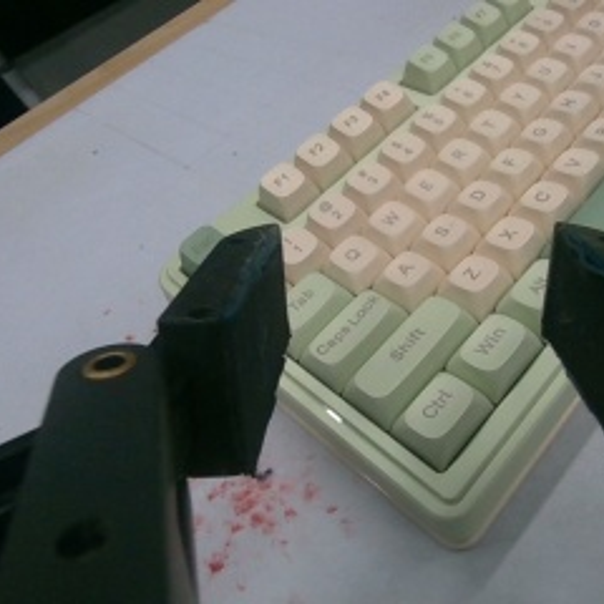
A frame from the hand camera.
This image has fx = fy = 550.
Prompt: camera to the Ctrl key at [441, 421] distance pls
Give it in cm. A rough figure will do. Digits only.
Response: 14

